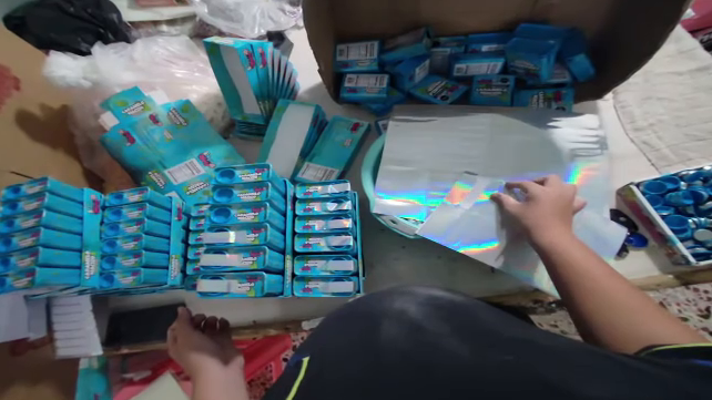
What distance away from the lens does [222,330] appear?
501 mm

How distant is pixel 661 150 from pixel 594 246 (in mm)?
317

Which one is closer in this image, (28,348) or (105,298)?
(28,348)

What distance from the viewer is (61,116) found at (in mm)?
725

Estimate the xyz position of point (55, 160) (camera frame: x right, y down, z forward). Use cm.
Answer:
(-63.5, -11.0, 68.1)

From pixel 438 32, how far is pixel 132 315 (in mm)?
990

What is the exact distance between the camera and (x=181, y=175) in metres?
0.716

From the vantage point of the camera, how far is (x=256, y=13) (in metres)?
0.833

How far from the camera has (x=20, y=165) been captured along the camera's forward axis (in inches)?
24.13

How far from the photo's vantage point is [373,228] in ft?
2.300

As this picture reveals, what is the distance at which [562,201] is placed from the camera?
0.508 metres

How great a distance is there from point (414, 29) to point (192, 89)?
0.493m

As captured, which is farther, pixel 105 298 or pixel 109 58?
pixel 105 298

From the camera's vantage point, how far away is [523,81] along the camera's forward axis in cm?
72.7

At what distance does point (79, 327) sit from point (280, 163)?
56.8cm

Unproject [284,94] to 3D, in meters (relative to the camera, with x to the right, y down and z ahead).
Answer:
(-0.161, -0.312, 0.760)

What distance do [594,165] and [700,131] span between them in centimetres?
27.4

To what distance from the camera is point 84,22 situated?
0.797 m

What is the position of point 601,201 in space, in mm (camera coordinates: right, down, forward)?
(371, 2, 580)

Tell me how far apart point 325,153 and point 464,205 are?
30.6 centimetres
